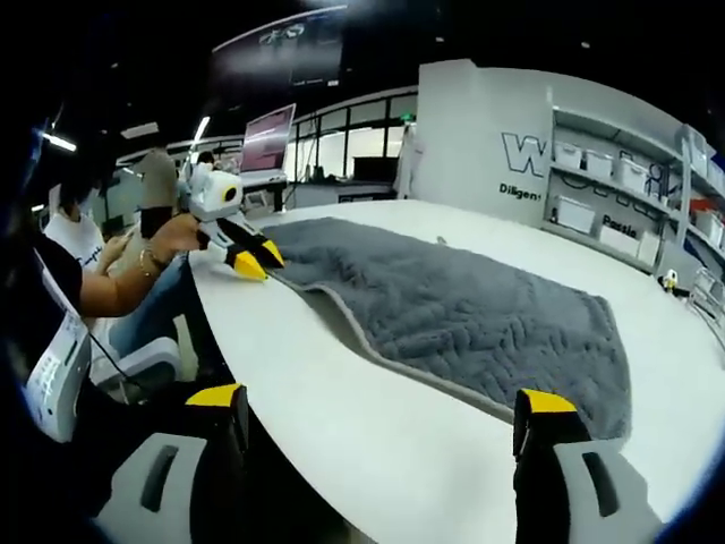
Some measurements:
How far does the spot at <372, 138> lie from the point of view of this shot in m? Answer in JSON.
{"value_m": 3.9}

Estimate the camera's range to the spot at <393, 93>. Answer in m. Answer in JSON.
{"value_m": 3.1}

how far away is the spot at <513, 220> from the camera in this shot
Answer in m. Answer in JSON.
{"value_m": 2.4}

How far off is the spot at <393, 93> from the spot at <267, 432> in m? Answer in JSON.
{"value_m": 4.4}

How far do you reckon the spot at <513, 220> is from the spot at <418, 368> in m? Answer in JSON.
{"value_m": 2.8}

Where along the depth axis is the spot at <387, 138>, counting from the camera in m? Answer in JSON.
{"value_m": 3.7}

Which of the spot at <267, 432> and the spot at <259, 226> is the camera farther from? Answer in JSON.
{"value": "spot at <259, 226>"}

